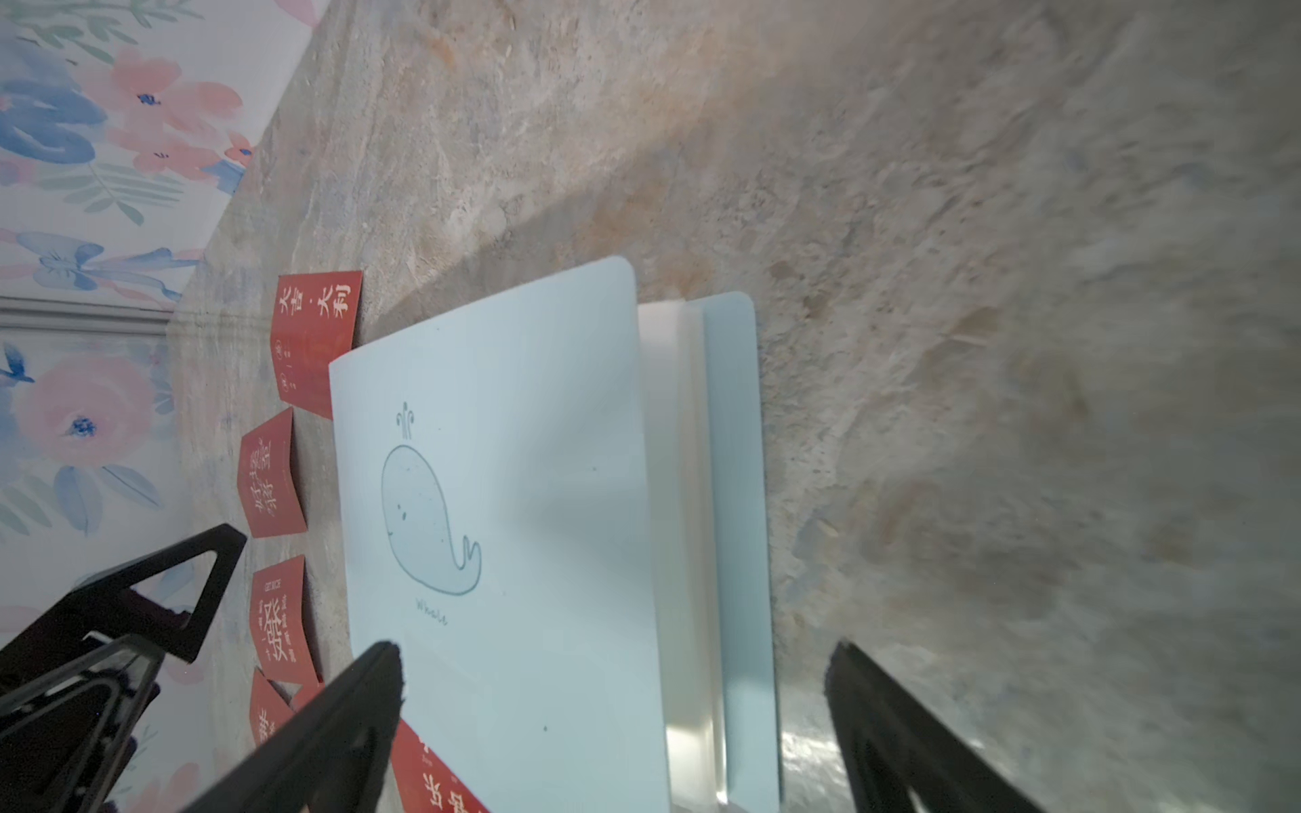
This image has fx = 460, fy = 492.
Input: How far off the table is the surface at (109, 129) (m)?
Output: 0.077 meters
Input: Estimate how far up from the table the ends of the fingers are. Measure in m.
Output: 0.056 meters
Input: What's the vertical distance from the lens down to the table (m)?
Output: 0.131 meters
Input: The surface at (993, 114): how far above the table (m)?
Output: 0.000 meters
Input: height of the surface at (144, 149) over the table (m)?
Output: 0.055 meters
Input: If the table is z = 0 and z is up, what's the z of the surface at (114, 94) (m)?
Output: 0.078 meters
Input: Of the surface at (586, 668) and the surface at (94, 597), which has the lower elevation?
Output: the surface at (586, 668)
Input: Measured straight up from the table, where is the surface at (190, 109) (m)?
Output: 0.036 meters
